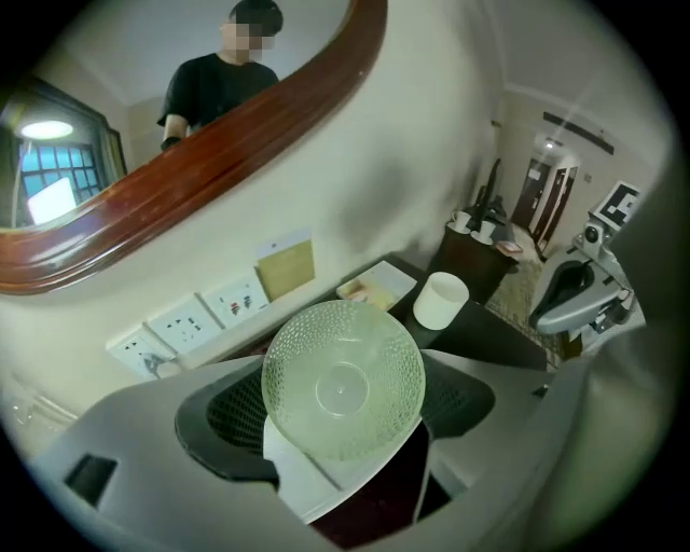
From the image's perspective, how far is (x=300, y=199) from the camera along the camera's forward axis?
23.6 cm

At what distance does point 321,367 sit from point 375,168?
1.189 ft

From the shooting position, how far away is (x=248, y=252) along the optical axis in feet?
0.721

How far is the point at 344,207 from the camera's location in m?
0.304

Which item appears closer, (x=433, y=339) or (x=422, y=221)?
(x=433, y=339)

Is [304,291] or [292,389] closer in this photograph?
[292,389]

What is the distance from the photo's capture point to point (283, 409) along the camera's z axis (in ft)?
0.217

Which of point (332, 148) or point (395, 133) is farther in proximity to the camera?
point (395, 133)

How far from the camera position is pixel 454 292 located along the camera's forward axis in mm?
290

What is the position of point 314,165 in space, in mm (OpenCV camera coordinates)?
(-40, -166, 220)

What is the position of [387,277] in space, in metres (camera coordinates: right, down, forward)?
(0.120, 0.009, 0.406)

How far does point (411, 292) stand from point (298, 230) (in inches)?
11.85

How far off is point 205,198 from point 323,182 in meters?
0.177

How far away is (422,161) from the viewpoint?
1.313 feet

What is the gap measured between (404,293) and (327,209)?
0.840ft

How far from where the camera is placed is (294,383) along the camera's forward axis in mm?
81

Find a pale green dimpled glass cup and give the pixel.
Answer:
(342, 378)

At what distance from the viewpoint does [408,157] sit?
0.352 m
